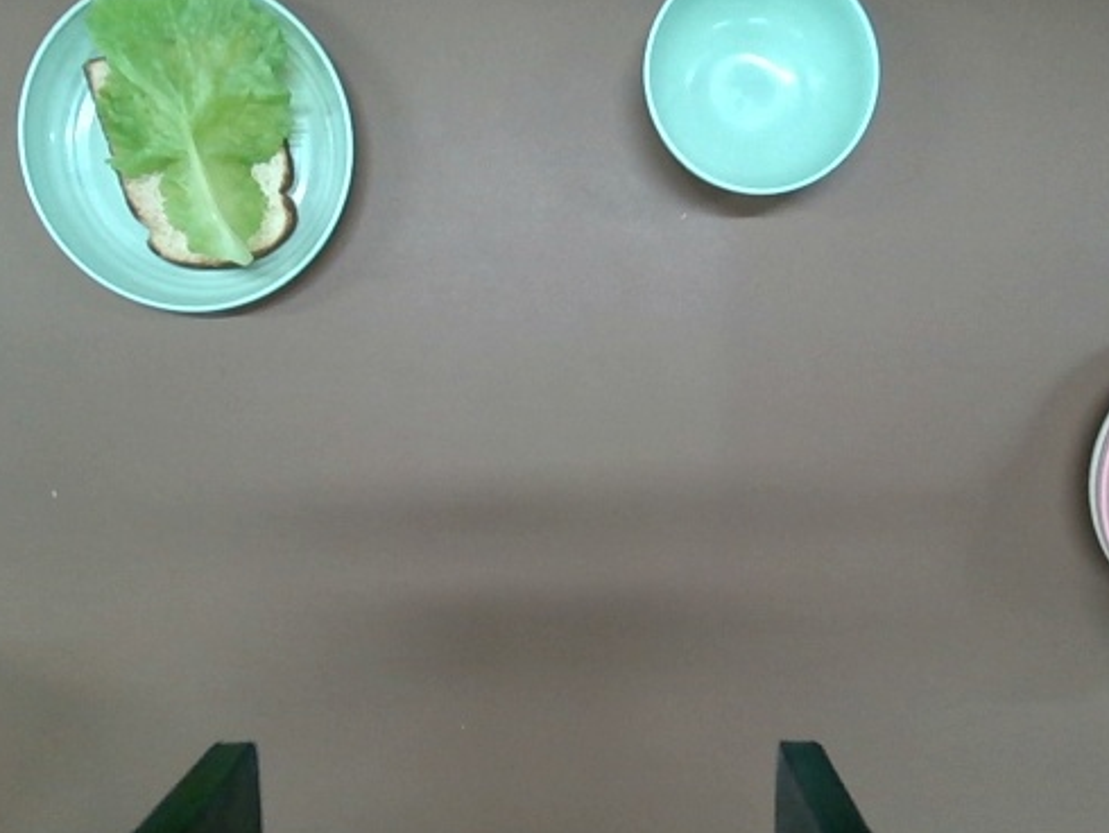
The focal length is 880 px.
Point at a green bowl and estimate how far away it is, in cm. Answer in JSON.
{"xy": [761, 57], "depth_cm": 53.3}
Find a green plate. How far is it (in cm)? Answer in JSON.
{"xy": [73, 184], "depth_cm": 53.3}
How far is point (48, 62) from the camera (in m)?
0.52
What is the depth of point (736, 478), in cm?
57.5
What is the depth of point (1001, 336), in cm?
56.7
